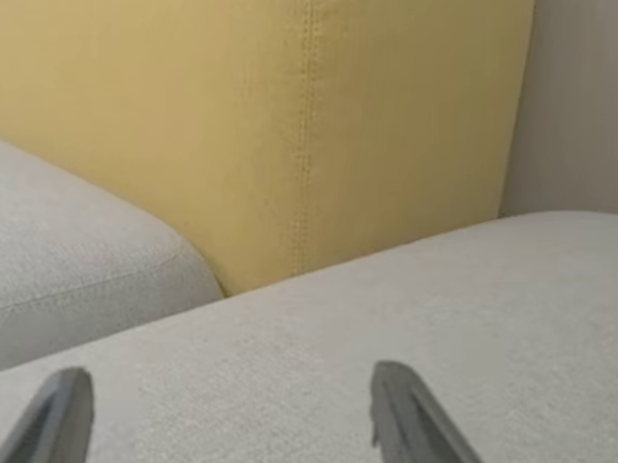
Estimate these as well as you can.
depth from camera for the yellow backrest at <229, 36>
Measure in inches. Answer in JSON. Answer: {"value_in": 23.9}
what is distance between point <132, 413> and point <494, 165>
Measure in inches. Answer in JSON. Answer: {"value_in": 21.7}
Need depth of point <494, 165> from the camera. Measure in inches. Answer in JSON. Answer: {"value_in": 29.7}
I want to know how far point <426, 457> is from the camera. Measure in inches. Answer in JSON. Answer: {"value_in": 3.3}
